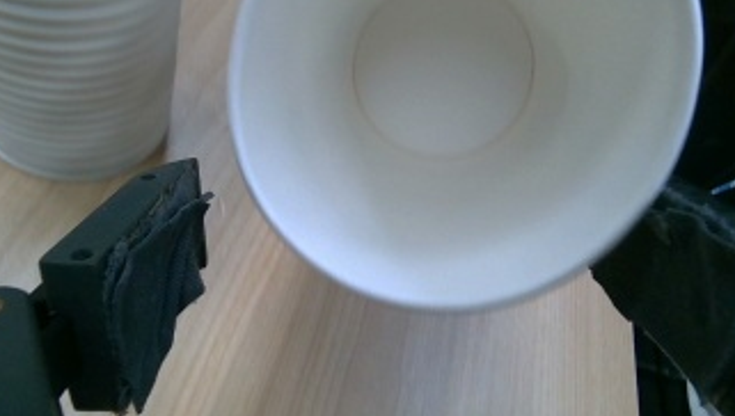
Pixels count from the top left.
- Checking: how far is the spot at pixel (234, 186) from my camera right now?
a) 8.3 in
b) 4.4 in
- a
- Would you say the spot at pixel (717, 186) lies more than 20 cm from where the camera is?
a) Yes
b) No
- a
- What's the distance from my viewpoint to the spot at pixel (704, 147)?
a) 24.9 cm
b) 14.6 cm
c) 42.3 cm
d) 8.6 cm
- c
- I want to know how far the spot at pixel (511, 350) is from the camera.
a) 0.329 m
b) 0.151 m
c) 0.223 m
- c
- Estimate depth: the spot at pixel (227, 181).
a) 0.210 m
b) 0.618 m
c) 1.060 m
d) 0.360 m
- a
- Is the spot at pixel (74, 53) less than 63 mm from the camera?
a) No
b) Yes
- a
